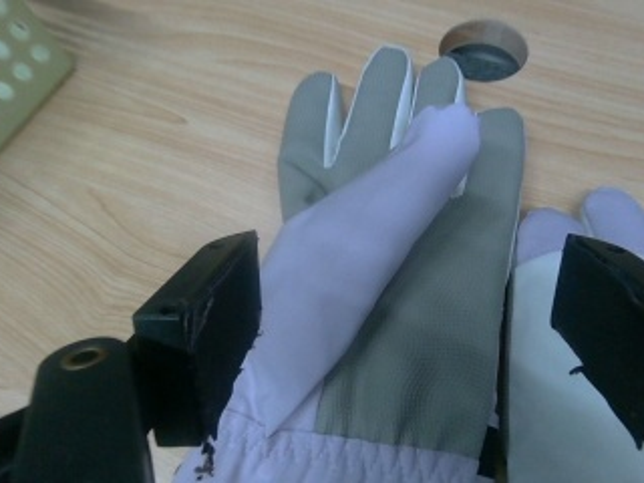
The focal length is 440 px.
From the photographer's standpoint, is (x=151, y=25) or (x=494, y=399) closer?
(x=494, y=399)

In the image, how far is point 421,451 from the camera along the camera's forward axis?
13.7 cm

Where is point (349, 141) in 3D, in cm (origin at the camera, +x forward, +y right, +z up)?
(20.0, 1.3, 4.6)

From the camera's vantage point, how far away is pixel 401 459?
136 mm

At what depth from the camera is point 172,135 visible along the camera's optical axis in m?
0.253

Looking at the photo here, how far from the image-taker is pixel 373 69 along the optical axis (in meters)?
0.223

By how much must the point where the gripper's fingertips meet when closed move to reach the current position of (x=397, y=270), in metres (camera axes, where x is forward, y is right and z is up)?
(0.054, 0.009, -0.005)

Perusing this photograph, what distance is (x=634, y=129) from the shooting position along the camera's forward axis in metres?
0.206

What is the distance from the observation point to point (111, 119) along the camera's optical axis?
265 millimetres

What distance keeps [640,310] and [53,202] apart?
266 millimetres

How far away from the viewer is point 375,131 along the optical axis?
202 mm

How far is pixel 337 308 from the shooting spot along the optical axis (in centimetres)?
15.1

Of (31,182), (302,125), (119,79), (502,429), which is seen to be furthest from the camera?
(119,79)

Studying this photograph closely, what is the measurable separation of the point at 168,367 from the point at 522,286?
13.4 cm

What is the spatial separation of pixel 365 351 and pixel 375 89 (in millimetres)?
129

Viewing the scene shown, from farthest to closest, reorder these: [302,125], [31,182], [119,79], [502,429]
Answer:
1. [119,79]
2. [31,182]
3. [302,125]
4. [502,429]

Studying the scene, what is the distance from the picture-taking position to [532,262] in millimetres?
162

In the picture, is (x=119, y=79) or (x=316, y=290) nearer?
(x=316, y=290)

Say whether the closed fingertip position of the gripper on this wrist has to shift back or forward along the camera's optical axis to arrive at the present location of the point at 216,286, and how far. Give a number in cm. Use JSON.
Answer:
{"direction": "back", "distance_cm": 3.4}

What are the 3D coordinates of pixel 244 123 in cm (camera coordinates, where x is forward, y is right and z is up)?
(24.8, -4.2, 6.6)

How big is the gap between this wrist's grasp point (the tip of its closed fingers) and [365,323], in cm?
5.4

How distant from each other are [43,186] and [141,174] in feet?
0.182

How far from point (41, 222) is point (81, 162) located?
3.9 cm

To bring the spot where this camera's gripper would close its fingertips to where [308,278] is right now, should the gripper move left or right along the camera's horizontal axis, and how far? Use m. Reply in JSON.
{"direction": "left", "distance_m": 0.024}

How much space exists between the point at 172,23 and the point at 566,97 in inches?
9.76

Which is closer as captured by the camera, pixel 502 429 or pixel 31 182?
pixel 502 429

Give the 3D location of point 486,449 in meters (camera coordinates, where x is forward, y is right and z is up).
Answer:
(0.138, 0.054, -0.068)
